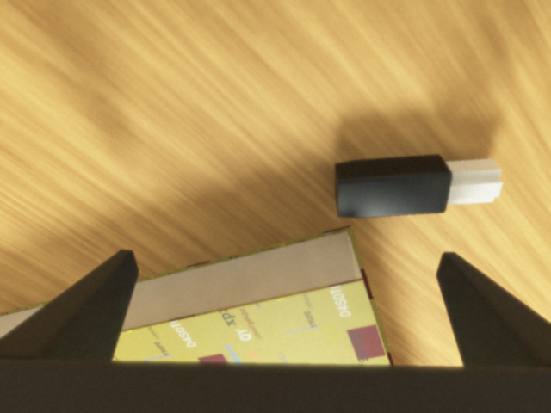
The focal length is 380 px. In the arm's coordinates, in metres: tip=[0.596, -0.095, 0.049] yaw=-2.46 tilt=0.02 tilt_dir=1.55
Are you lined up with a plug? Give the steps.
Plug: pixel (412, 185)
Going straight down, the gripper lands at: (286, 221)
Offset right in the picture: about 0.037 m
Offset up in the picture: about 0.024 m
Picture right, in the arm's axes = (cos(yaw), sin(yaw)) = (cos(-2.46), sin(-2.46)) = (-0.777, -0.630)
Picture up, in the arm's axes = (-sin(yaw), cos(yaw)) = (0.630, -0.777)
Move = offset right * picture right + offset up * picture up = 0.037 * (-0.777, -0.630) + 0.024 * (0.630, -0.777) = (-0.014, -0.042) m
Target = tip + move = (0.596, -0.095) + (-0.014, -0.042) = (0.582, -0.137) m
Distance to move = sqrt((-0.014)^2 + (-0.042)^2) = 0.044 m
Lined up (within 0.02 m)? 0.044 >= 0.02, so no
